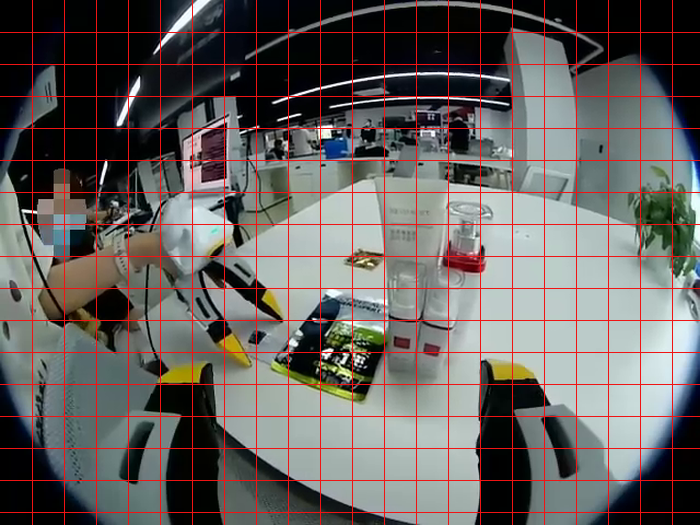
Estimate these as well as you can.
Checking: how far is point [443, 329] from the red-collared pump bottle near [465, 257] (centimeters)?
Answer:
~6.1 cm.
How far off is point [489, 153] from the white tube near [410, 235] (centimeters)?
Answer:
~379.6 cm.
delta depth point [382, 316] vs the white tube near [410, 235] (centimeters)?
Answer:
~11.6 cm.
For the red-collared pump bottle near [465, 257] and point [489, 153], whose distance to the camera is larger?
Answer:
Point [489, 153].
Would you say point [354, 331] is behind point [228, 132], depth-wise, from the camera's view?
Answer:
No.
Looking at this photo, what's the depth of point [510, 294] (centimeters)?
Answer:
~29.4 cm.
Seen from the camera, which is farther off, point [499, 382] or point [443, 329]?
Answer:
Point [443, 329].
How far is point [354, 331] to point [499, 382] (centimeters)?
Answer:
~21.6 cm.
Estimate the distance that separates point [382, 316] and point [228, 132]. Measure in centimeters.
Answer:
~60.9 cm.
